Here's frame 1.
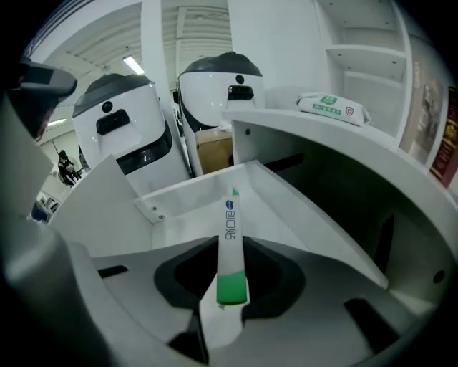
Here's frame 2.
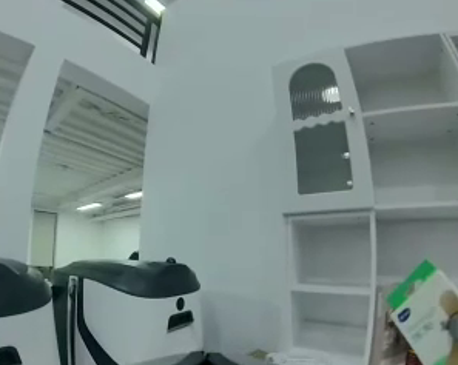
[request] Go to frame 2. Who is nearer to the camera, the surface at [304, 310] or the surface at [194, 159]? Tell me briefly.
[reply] The surface at [304, 310].
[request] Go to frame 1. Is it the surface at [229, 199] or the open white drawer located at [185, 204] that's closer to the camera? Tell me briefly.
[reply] Closer: the surface at [229, 199]
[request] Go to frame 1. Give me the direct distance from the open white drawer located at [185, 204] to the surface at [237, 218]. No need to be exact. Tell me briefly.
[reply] Estimated: 18 cm.
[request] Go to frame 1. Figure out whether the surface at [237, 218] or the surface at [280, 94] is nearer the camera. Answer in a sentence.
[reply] Pretty sure it's the surface at [237, 218].
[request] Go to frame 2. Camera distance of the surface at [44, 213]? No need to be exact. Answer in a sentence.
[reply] I'd say 521 cm.
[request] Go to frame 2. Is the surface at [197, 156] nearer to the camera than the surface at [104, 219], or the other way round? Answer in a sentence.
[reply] The surface at [197, 156] is closest.
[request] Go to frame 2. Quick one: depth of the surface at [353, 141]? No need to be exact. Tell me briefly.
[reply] Estimated at 76 cm.
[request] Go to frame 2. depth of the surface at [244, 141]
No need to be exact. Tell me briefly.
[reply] Looks like 132 cm.
